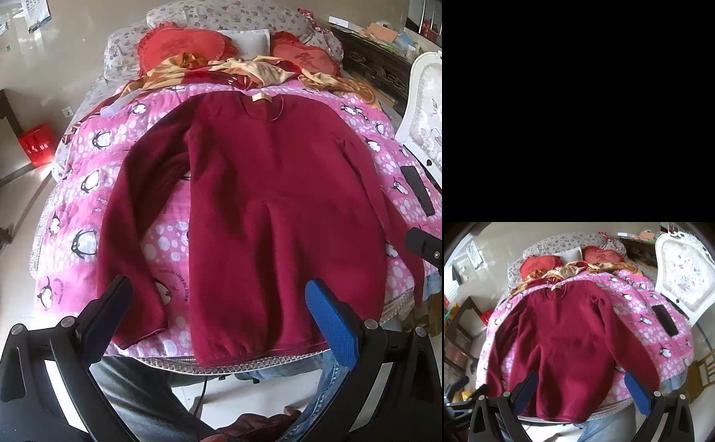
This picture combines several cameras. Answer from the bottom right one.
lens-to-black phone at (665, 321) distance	32.2 cm.
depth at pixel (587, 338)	29.8 cm.
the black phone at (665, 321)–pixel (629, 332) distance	21.5 cm.
